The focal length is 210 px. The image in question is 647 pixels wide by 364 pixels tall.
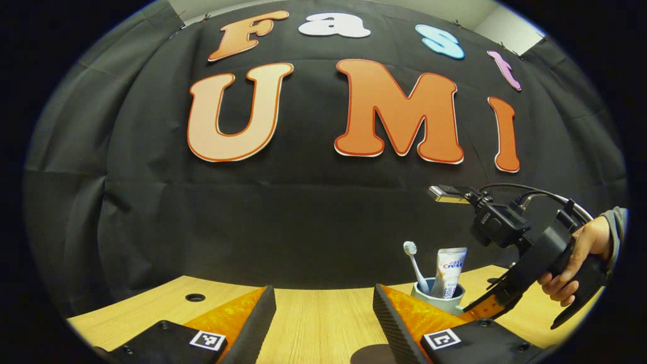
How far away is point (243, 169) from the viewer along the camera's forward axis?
18.29 inches

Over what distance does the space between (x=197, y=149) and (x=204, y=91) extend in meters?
0.202

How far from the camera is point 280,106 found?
0.464 meters

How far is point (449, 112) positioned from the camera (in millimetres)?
491

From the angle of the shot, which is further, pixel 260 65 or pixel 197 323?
pixel 260 65

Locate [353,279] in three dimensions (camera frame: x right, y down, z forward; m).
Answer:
(0.086, 0.309, 0.503)

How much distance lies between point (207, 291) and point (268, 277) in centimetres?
19.0

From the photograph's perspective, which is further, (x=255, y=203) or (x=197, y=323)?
(x=255, y=203)

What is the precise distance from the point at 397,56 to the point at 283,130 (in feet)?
1.445

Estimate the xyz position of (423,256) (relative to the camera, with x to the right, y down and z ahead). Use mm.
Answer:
(303, 246, 514)

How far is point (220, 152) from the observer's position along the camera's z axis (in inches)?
17.94

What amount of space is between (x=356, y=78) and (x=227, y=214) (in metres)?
0.520

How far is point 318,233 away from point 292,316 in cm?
24.2

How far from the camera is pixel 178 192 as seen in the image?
0.459 meters

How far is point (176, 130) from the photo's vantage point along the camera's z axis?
461 mm

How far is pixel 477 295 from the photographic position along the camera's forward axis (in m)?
0.365

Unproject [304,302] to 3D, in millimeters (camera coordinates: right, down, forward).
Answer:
(-50, 347, 428)

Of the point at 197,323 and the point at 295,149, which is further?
the point at 295,149

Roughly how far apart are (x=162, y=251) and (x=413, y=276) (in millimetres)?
794

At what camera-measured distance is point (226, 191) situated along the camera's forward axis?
466 millimetres

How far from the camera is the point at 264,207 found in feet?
1.557
